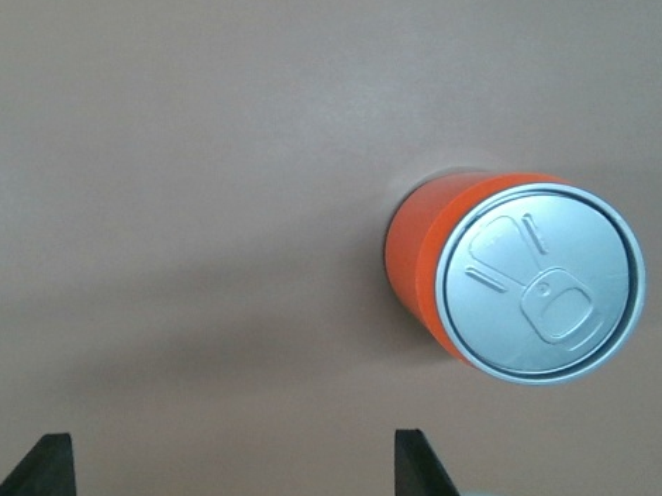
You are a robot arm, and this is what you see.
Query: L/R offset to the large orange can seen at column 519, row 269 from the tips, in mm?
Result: The lateral offset of the large orange can seen at column 519, row 269 from the gripper fingertips is 211 mm right.
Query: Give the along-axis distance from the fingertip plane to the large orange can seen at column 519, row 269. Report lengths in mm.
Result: Along the tool axis, the large orange can seen at column 519, row 269 sits beyond the tool tip by 270 mm.
